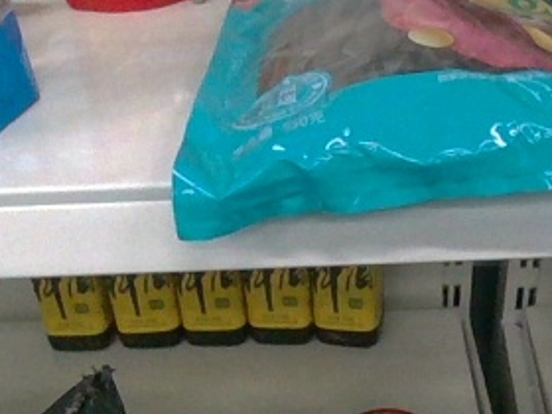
The range from the camera to point (81, 42) is 516 mm.
Comparing point (223, 377) with point (32, 152), the nearer to the camera is point (32, 152).
The range from the camera to point (296, 188) is 284 mm.
From the camera's viewpoint, the closer of point (36, 361) and point (8, 237) is point (8, 237).
Looking through the camera, point (30, 192) is about 329 mm away.
As the crow flies, point (30, 192) to point (8, 237) is 20 mm.
